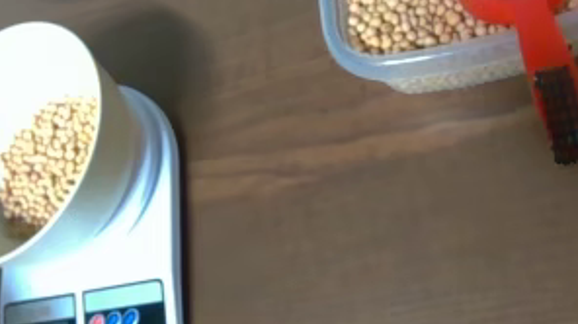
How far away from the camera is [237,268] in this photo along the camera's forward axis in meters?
0.413

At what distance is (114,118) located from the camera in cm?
38.5

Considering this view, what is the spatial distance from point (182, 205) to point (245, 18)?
0.491 ft

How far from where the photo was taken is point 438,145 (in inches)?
15.33

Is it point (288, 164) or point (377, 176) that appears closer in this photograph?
point (377, 176)

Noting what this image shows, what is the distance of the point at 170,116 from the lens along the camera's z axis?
480mm

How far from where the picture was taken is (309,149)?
0.423 m

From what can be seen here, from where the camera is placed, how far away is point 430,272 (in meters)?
0.365

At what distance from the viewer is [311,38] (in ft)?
1.486

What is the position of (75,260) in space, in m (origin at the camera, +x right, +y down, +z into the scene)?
(-0.151, 0.070, 0.437)

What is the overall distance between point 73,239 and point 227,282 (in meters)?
0.102

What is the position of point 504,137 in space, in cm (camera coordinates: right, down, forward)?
(12.5, -1.4, 37.5)

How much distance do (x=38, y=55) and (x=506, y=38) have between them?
30.4 cm

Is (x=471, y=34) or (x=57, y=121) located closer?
(x=471, y=34)

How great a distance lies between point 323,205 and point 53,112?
21.1 cm

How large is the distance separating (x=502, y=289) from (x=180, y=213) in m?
0.219

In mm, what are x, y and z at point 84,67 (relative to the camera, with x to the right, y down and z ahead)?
(-140, -65, 432)

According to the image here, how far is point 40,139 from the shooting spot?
456mm

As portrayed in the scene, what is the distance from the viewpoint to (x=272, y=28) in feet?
1.542

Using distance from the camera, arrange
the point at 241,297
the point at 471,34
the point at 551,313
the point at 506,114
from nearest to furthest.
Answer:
1. the point at 551,313
2. the point at 471,34
3. the point at 506,114
4. the point at 241,297

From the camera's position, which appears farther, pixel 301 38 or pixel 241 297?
pixel 301 38

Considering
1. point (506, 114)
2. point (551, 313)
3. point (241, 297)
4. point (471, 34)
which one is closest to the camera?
point (551, 313)

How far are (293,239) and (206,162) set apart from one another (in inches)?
3.62
